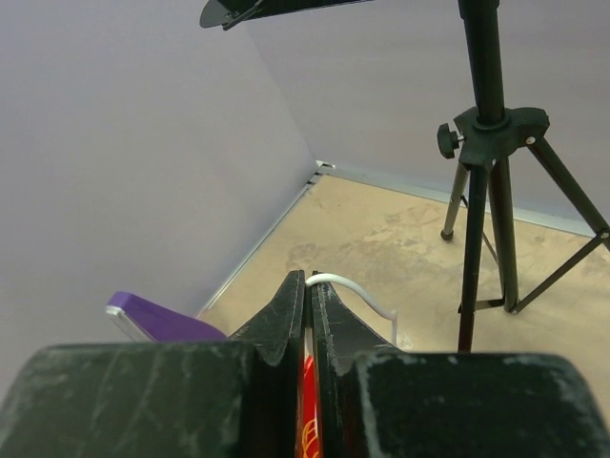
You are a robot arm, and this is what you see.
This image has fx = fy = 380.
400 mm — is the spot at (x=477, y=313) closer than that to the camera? No.
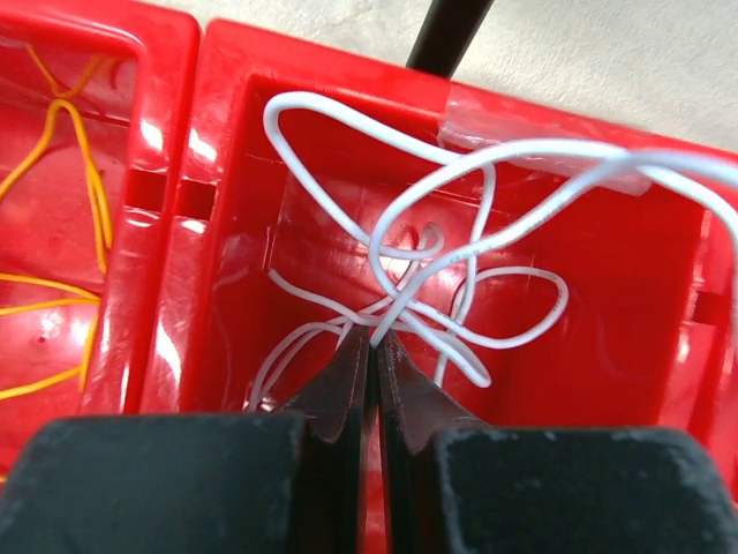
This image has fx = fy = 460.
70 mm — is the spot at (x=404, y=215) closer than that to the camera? No.
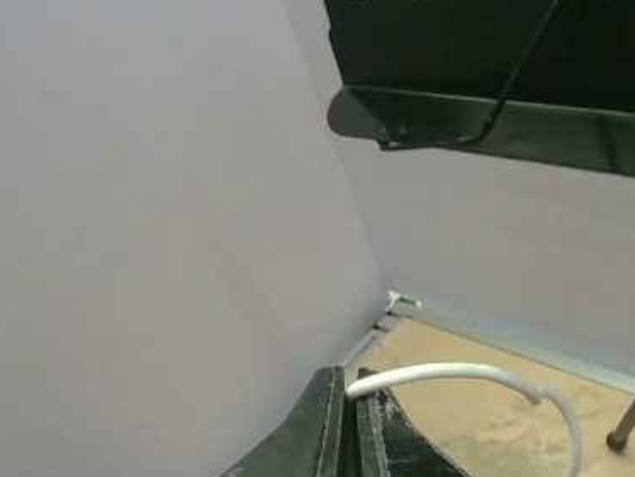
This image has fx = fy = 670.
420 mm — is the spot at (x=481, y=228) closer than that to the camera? No.
